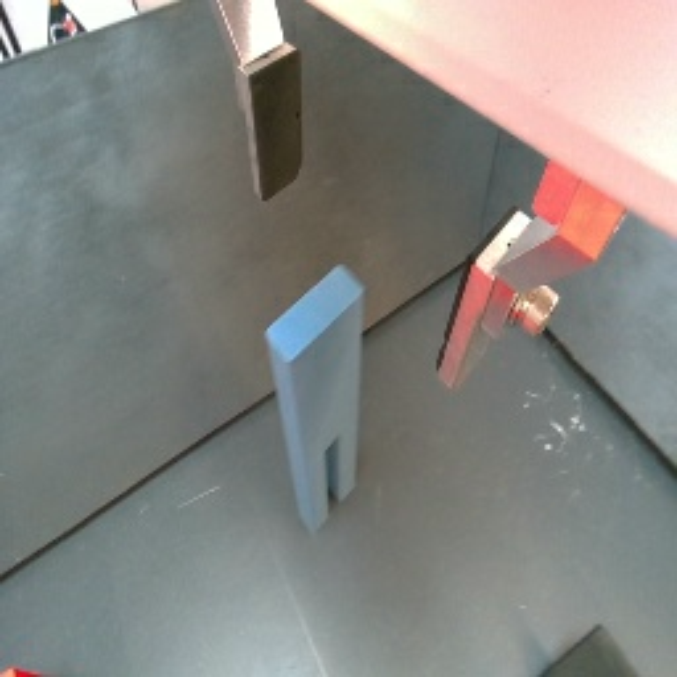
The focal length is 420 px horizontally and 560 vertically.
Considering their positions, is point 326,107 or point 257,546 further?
point 326,107

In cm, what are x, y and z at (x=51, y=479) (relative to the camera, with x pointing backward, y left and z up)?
(-26.4, 18.0, -6.7)

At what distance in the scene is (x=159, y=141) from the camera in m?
0.269

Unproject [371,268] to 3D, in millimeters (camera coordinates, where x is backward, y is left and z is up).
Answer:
(-336, -33, 44)

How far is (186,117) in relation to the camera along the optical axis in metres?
0.274

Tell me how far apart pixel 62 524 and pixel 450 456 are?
264 mm

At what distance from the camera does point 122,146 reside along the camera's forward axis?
26.2 cm

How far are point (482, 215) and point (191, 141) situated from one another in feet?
0.820

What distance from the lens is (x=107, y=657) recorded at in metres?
0.242

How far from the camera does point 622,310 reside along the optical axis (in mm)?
301

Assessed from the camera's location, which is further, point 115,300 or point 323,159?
point 323,159

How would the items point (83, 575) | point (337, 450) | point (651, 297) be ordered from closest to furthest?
point (337, 450), point (83, 575), point (651, 297)

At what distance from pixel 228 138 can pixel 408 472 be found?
21.4cm

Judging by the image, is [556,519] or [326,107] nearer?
[556,519]

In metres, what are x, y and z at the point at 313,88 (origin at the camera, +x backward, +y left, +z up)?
(-0.304, 0.013, 0.140)

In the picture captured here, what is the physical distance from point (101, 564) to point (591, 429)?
346mm

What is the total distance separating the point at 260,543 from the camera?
0.270m

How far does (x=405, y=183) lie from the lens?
34.0 centimetres

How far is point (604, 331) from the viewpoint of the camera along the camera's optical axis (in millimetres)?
309

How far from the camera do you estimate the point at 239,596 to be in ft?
0.839

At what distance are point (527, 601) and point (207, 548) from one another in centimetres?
20.2

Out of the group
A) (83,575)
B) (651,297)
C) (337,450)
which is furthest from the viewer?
(651,297)

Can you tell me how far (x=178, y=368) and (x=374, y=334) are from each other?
0.155 m
